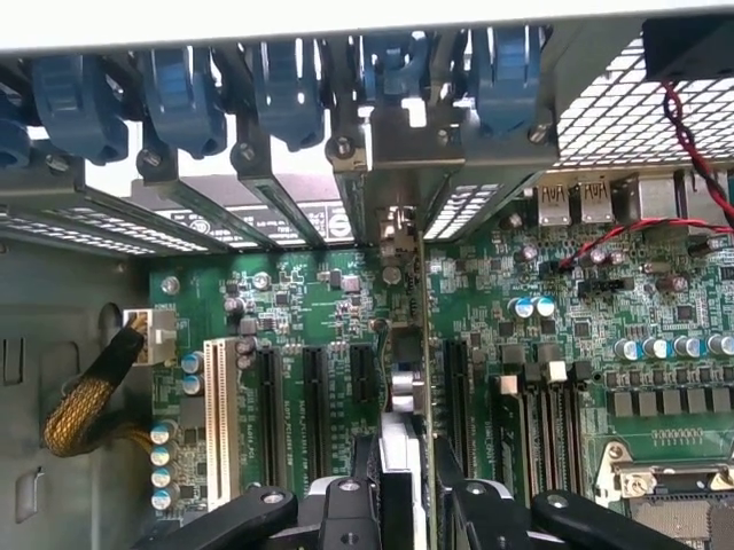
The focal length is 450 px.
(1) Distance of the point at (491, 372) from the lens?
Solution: The point at (491, 372) sits about 0.200 meters away.
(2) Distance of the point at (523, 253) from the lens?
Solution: The point at (523, 253) sits about 0.192 meters away.
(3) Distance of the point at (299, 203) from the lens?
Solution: The point at (299, 203) sits about 0.204 meters away.
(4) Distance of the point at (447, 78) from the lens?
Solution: The point at (447, 78) sits about 0.093 meters away.
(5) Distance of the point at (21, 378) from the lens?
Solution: The point at (21, 378) sits about 0.140 meters away.
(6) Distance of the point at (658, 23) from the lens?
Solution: The point at (658, 23) sits about 0.073 meters away.
